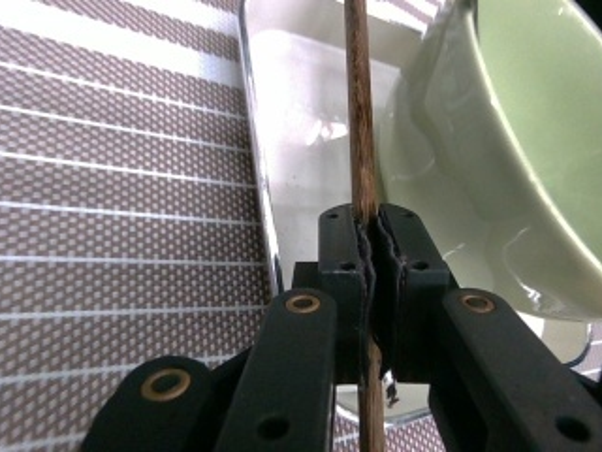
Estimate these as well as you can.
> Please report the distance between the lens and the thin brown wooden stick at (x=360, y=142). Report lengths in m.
Around 0.111 meters.
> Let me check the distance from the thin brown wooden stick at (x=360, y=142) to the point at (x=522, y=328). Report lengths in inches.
Around 2.6 inches.
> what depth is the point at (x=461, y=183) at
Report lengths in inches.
Around 3.9 inches.
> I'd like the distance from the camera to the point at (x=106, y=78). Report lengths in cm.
Around 12.0 centimeters.
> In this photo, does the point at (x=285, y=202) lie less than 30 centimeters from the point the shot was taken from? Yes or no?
Yes.
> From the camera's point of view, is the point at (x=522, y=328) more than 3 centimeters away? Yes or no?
Yes.
